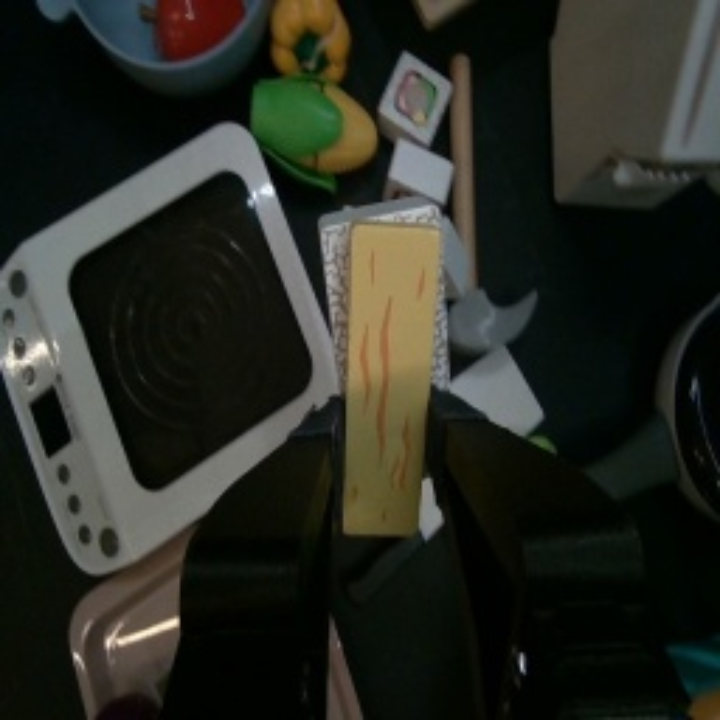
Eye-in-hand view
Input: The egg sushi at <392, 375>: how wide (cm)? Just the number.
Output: 2.4
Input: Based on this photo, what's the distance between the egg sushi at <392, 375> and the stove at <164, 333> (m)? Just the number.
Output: 0.195
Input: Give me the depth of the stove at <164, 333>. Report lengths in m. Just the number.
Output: 0.270
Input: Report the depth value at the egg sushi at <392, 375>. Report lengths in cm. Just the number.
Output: 12.5
